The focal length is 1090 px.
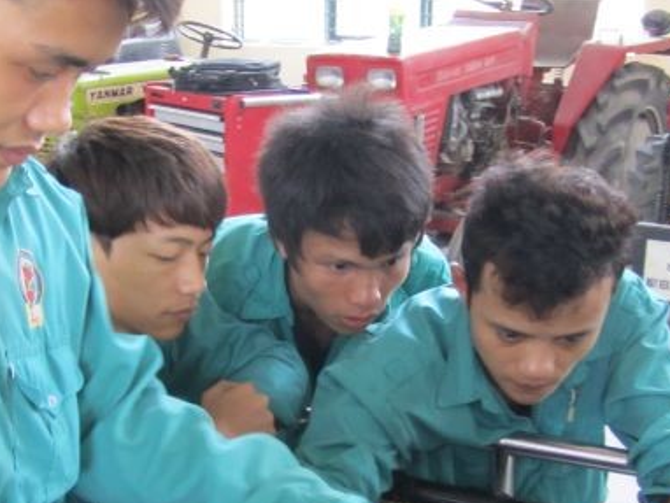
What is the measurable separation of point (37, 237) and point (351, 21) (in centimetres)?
756

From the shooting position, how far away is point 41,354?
1058 mm

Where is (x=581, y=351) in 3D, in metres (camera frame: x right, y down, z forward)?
(0.34, 0.14, 1.56)

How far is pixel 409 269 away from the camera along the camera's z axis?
193 centimetres

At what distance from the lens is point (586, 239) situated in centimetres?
153

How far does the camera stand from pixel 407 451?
159 centimetres

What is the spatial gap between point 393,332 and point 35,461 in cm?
73

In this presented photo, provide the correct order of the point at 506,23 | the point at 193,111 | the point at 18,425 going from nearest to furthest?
the point at 18,425, the point at 193,111, the point at 506,23

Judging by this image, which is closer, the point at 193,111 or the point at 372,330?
the point at 372,330

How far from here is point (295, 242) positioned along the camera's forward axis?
5.79 feet

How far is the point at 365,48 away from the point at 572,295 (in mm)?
3403

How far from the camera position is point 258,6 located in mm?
8813

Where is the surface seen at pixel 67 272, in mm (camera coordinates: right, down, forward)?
(-284, 22, 1144)

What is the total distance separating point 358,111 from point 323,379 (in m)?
0.54

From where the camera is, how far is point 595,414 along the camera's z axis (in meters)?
1.72

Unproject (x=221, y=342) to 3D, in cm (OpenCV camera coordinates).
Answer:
(-18, 15, 175)

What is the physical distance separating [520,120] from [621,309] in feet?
11.8

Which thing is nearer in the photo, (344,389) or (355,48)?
(344,389)

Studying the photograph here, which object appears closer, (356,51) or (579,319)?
(579,319)

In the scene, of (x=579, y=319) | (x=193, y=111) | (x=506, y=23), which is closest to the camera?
(x=579, y=319)

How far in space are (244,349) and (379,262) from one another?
254 mm

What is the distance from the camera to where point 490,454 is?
66.3 inches

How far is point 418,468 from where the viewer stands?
1.69 m
